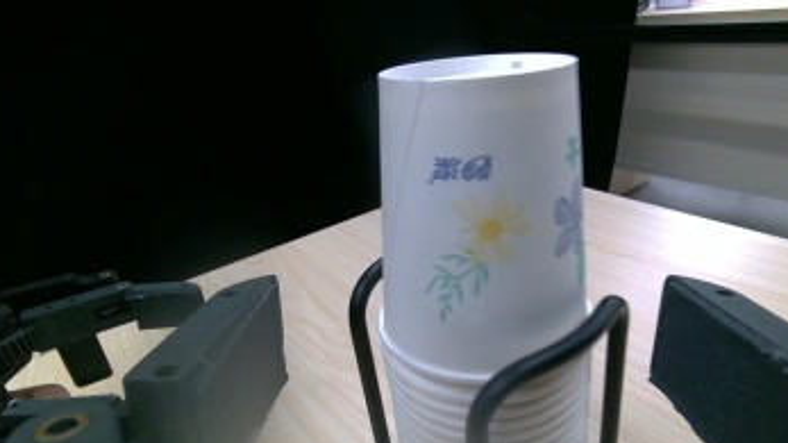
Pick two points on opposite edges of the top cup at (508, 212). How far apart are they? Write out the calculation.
True span ≈ 5.4 cm
Opposite edges: (386, 216), (581, 211)
Span in pixels = √((581 − 386)² + (216 − 211)²) = 195 px
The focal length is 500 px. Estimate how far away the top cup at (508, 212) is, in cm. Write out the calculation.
Distance from the camera = focal length × true span ÷ span in pixels = 500 × 5.4 ÷ 195 = 13.8 cm
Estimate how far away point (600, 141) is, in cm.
135.2
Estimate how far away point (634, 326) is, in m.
0.335
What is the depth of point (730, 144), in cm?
140.4
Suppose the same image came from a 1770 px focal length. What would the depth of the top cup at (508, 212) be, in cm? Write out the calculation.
Distance from the camera = focal length × true span ÷ span in pixels = 1770 × 5.4 ÷ 195 = 49.0 cm
